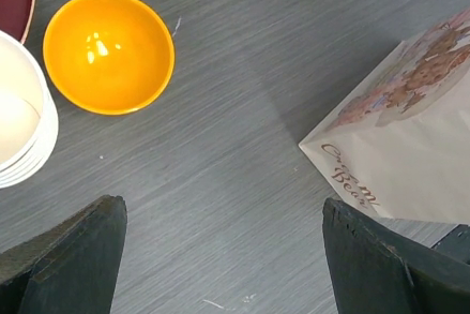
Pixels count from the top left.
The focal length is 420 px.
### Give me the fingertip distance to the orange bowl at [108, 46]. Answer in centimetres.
30.4 centimetres

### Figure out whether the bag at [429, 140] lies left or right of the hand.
Right

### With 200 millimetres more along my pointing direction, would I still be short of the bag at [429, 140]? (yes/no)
No

